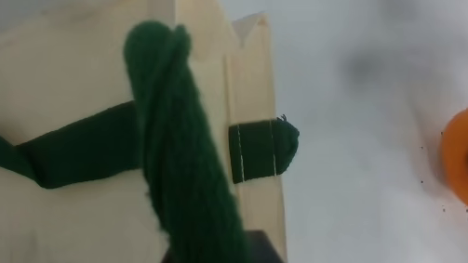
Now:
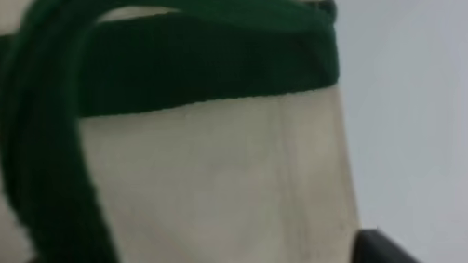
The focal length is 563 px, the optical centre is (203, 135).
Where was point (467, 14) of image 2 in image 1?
[379, 149]
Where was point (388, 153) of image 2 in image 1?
[329, 236]
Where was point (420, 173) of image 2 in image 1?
[353, 252]
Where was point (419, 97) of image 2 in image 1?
[349, 200]
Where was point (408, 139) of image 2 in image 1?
[344, 228]
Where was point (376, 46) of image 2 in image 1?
[317, 165]
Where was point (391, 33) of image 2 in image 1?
[327, 157]
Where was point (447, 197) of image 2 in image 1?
out of view
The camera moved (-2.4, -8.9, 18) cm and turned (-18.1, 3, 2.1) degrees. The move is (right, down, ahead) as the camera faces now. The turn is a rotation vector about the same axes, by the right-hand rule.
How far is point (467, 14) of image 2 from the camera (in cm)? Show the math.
Match in image 1: (379, 149)
Lens distortion: small
Without the rotation = (379, 149) rotated by (18.1, -3, -2.1) degrees = (351, -39)
Disparity in x = 351 - 467 = -116 px
Pixels from centre = 351 - 203 = 148 px
Depth = (focal length * move right - pixels from centre * move ahead) / disparity = (563 * (-2.4) - 148 * 18) / (-116) = (-1351.2 - 2664) / (-116) = -4015.2 / (-116) = 34.6 cm
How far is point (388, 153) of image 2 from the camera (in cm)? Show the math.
Match in image 1: (329, 236)
Lens distortion: small
Without the rotation = (329, 236) rotated by (18.1, -3, -2.1) degrees = (298, 52)
Disparity in y = 52 - 153 = -101 px
Pixels from centre = 52 - 135 = -83 px
Depth = (focal length * move down - pixels from centre * move ahead) / disparity = (563 * (-8.9) - (-83) * 18) / (-101) = (-5010.7 - (-1494)) / (-101) = -3516.7 / (-101) = 34.8 cm
